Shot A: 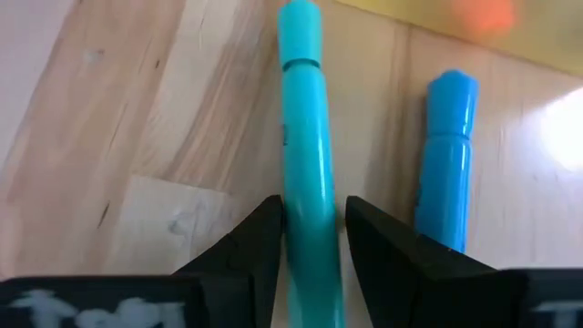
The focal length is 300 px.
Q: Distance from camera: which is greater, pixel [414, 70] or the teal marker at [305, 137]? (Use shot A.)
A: It would be pixel [414, 70].
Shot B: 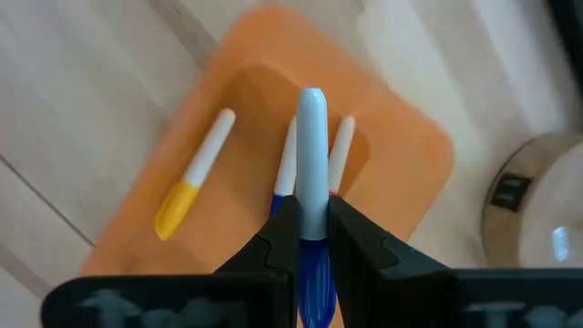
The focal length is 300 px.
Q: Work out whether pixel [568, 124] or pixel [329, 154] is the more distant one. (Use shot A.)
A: Probably pixel [568, 124].
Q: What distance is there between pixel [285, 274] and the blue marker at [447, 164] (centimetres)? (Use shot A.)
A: That's roughly 6.7 centimetres.
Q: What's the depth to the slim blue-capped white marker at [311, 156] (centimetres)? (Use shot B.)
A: Its depth is about 10.5 centimetres.
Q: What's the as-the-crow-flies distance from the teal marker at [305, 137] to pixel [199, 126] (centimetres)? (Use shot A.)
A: Roughly 4.0 centimetres in a straight line.
